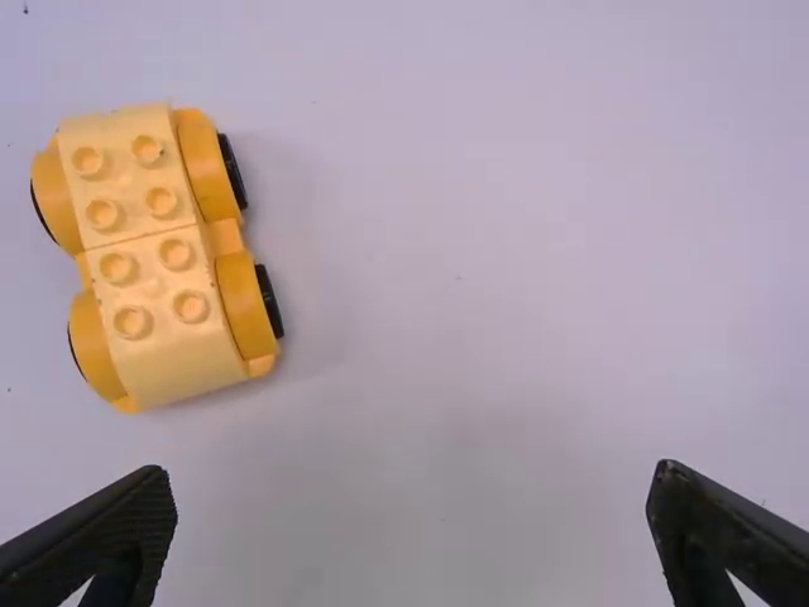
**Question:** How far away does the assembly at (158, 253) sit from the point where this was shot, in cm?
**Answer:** The distance between the lens and the assembly at (158, 253) is 13.7 cm.

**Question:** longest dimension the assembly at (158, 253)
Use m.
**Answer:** The longest measurement of the assembly at (158, 253) is around 0.088 m.

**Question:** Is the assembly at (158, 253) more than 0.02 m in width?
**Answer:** yes

